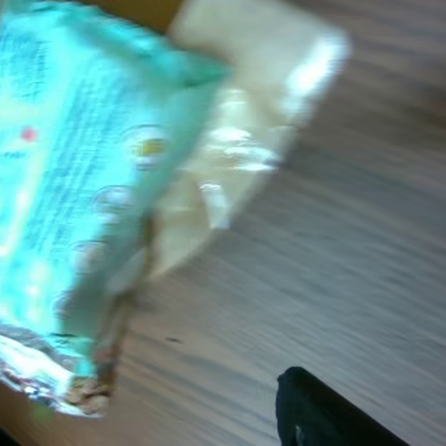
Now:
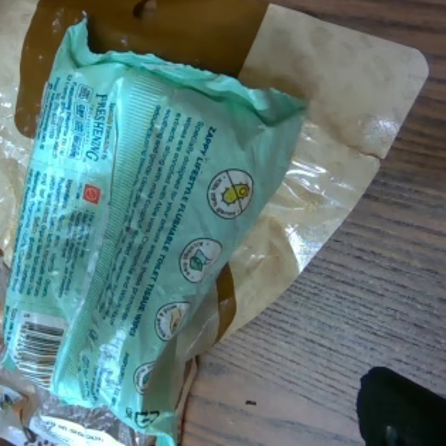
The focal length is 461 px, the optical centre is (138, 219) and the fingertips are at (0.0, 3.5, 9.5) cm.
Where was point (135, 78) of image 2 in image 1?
[71, 29]
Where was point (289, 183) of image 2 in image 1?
[213, 143]
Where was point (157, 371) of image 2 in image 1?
[76, 300]
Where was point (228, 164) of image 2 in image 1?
[146, 120]
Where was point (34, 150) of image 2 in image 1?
out of view
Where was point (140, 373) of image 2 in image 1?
[56, 299]
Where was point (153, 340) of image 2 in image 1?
[70, 272]
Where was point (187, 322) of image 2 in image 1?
[111, 260]
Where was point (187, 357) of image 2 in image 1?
[113, 292]
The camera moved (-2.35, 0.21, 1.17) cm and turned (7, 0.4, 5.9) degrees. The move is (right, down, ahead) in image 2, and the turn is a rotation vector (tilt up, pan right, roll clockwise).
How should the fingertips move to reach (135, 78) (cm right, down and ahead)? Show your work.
Same point in image 1: (71, 29)
Lens distortion: small
With the camera's turn undone = (71, 29) rotated by (-7, -0.4, -5.9) degrees = (55, 99)
Disparity in x = 55 - 135 = -80 px
Pixels from centre = 55 - 138 = -83 px
Depth = (focal length * move right - pixels from centre * move ahead) / disparity = (461 * (-2.35) - (-83) * 1.17) / (-80) = (-1083.35 - (-97.11)) / (-80) = -986.24 / (-80) = 12.3 cm
Right of the camera = (x - centre x) * depth / focal length = (135 - 138) * 12.3 / 461 = -0.1 cm
Down from the camera = (y - centre y) * depth / focal length = (78 - 219) * 12.3 / 461 = -3.8 cm
Offset = (right, down, depth) - fingertips = (-0.1, -3.8, 12.3) - (0.0, 3.5, 9.5) = (-0.1, -7.3, 2.8) cm
Would the fingertips close on that exact spot? no
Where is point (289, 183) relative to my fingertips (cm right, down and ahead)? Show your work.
Same point in image 1: (213, 143)
Lens distortion: small
With the camera's turn undone = (213, 143) rotated by (-7, -0.4, -5.9) degrees = (204, 193)
Disparity in x = 204 - 289 = -85 px
Pixels from centre = 204 - 138 = 66 px
Depth = (focal length * move right - pixels from centre * move ahead) / disparity = (461 * (-2.35) - 66 * 1.17) / (-85) = (-1083.35 - 77.22) / (-85) = -1160.57 / (-85) = 13.7 cm
Right of the camera = (x - centre x) * depth / focal length = (289 - 138) * 13.7 / 461 = 4.5 cm
Down from the camera = (y - centre y) * depth / focal length = (183 - 219) * 13.7 / 461 = -1.1 cm
Offset = (right, down, depth) - fingertips = (4.5, -1.1, 13.7) - (0.0, 3.5, 9.5) = (4.5, -4.6, 4.2) cm
Would the fingertips close on that exact spot? no
